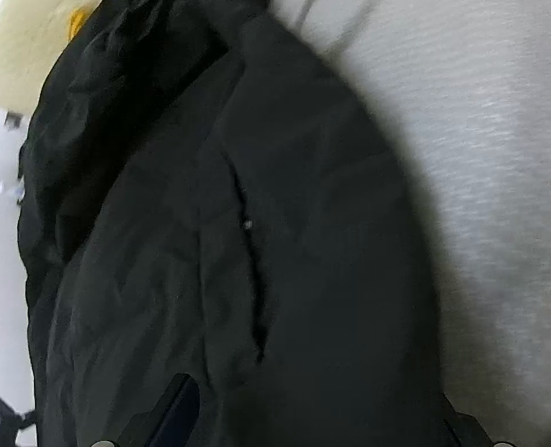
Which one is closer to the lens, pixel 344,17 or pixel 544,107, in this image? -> pixel 544,107
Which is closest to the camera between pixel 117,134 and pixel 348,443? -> pixel 348,443
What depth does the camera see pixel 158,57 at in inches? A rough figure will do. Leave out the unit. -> 10
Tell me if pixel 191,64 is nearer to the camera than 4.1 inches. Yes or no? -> No.
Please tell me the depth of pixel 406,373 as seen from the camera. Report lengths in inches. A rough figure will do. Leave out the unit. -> 3
